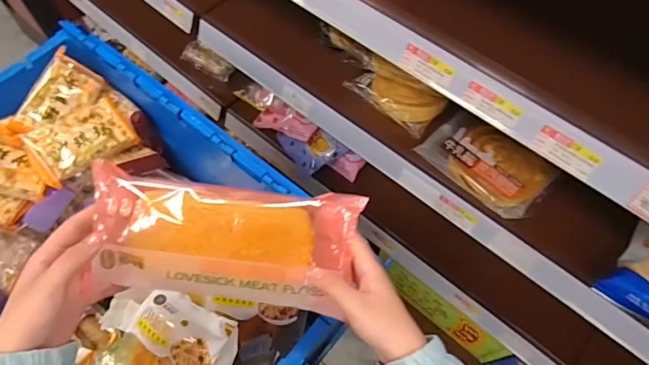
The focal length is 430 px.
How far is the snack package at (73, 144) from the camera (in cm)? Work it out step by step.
Edge pixels: (34, 158), (123, 115)
Actual size ≈ 13.6 cm
Apparent size = sqrt((123 - 34)^2 + (158 - 115)^2) = 99 px
Depth = focal length * actual size / apparent size = 430 * 13.6 / 99 = 59.1 cm
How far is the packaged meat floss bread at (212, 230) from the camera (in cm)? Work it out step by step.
Edge pixels: (95, 221), (350, 258)
Actual size ≈ 23.0 cm
Apparent size = sqrt((350 - 95)^2 + (258 - 221)^2) = 258 px
Depth = focal length * actual size / apparent size = 430 * 23.0 / 258 = 38.3 cm
